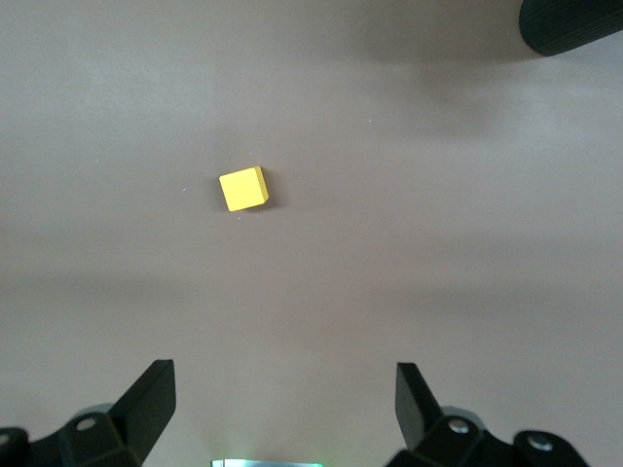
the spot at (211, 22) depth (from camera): 497 millimetres
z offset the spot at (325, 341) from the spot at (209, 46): 92 millimetres
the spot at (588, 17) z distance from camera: 378 millimetres
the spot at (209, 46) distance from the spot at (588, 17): 437 millimetres
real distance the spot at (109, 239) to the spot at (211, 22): 345 millimetres
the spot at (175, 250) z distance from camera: 568 millimetres
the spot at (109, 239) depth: 567 millimetres
